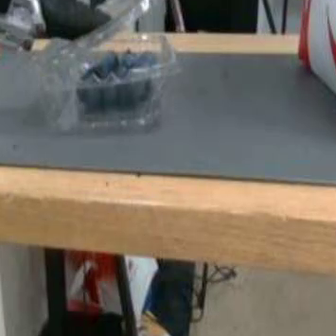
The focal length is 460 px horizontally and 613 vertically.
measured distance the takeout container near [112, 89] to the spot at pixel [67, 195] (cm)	9.4
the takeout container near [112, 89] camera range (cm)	30.5
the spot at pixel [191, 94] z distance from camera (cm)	41.6
